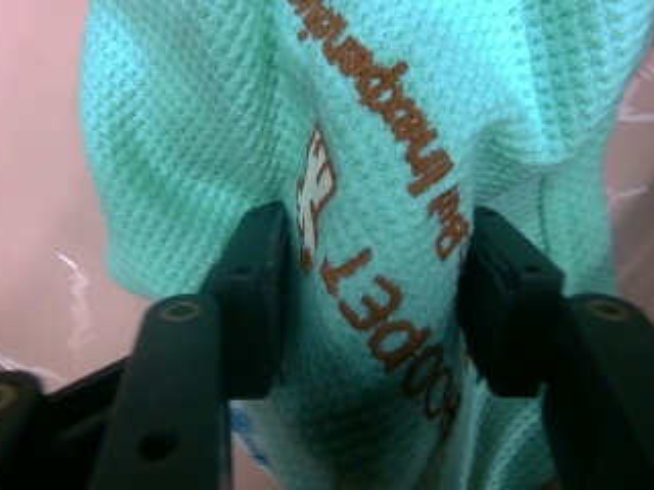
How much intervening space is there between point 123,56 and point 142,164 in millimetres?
22

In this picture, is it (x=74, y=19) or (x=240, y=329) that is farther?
(x=74, y=19)

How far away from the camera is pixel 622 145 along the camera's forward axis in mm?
107

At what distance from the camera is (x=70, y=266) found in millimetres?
130

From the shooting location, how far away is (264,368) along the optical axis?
0.076 meters

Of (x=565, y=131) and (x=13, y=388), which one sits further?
(x=565, y=131)

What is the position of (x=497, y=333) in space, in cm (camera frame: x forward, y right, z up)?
(7.4, 2.9, -1.5)

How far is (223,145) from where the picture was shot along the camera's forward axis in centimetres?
9.3

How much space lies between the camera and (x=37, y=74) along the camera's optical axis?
12.0cm

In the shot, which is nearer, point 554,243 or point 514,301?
point 514,301

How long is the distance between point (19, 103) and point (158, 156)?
58 millimetres

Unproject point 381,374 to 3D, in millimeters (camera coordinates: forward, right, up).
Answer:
(80, 10, -23)

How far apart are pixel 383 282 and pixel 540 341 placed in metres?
0.029

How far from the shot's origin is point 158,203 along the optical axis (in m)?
0.099

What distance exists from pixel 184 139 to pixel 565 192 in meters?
0.082

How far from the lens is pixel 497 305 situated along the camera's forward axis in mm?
74

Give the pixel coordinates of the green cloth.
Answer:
(364, 154)

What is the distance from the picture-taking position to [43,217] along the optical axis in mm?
128
